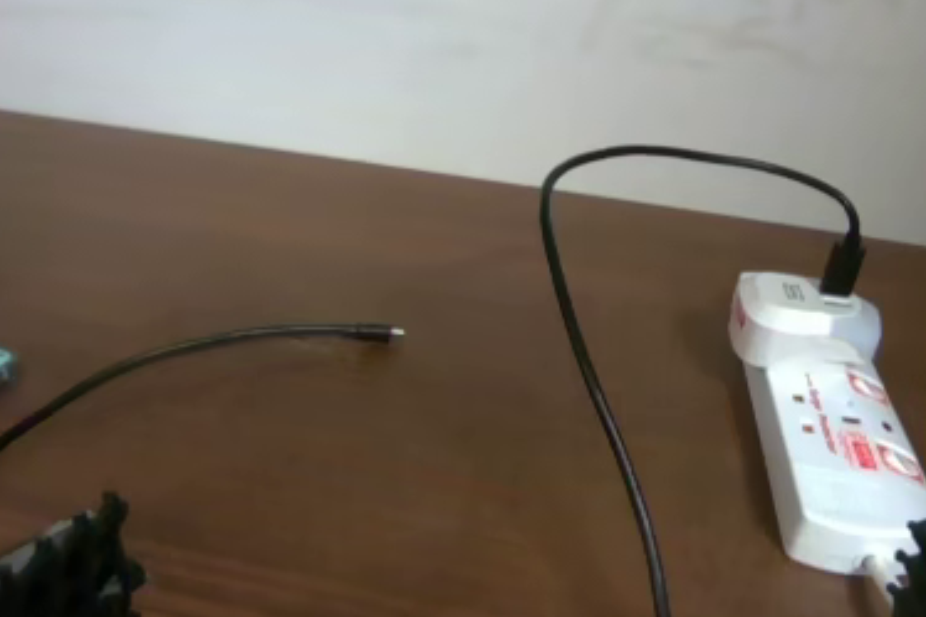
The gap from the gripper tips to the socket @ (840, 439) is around 30 centimeters.
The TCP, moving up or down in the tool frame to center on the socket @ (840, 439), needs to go 15 centimeters down.
